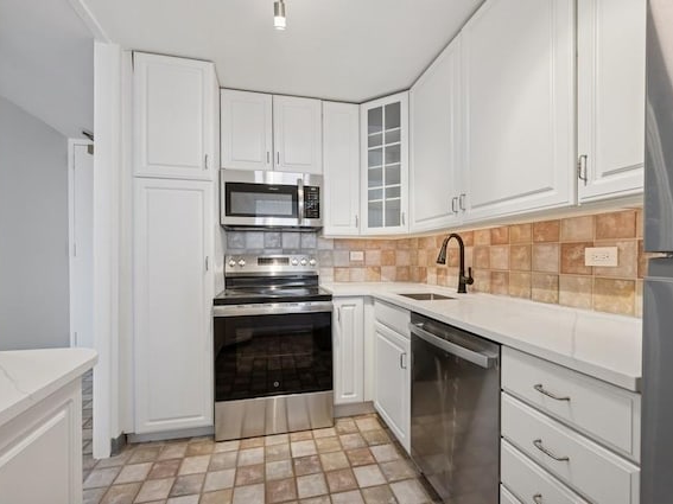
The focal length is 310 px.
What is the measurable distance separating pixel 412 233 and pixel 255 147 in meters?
1.31

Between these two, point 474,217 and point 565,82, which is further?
point 474,217

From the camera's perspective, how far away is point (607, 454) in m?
0.74

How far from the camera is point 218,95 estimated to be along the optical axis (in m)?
2.19

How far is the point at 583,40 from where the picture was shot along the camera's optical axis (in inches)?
40.3

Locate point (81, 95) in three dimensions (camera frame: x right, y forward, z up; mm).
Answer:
(-1910, 2284, 1171)

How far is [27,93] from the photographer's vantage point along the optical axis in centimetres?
227

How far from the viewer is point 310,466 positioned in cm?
171

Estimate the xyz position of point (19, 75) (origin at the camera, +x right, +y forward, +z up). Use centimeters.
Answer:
(-213, 204, 119)

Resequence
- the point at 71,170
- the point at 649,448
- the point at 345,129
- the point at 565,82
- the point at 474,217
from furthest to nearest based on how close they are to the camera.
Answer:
1. the point at 71,170
2. the point at 345,129
3. the point at 474,217
4. the point at 565,82
5. the point at 649,448

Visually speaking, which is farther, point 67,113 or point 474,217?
point 67,113

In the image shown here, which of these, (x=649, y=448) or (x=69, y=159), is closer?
(x=649, y=448)

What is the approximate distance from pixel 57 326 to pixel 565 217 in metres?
4.05

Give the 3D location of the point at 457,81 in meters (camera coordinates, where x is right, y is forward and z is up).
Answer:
(0.65, 1.70, 0.92)

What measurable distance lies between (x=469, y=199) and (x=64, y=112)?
318 cm

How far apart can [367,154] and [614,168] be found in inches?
67.8

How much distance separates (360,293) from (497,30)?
1603mm

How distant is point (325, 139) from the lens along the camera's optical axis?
7.93ft

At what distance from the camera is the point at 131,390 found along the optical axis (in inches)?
72.5

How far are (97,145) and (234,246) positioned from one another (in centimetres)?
107

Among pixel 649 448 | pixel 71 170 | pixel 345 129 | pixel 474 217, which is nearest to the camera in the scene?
pixel 649 448

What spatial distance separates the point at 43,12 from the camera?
151 cm

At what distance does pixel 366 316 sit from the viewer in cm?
222
